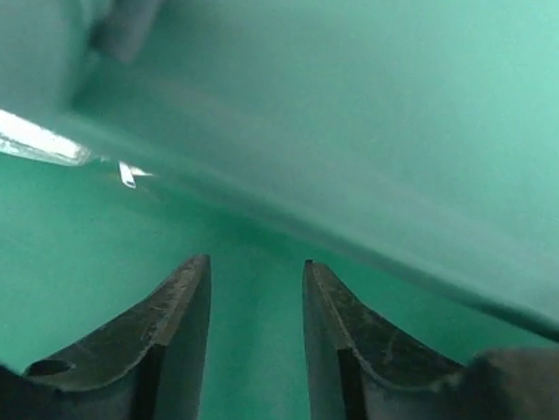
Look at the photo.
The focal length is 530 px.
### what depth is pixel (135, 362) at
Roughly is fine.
3 inches

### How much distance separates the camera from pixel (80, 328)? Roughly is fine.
7 inches

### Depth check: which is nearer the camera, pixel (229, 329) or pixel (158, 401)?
pixel (158, 401)

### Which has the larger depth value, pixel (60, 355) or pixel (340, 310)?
pixel (340, 310)

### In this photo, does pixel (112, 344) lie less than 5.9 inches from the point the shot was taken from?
yes

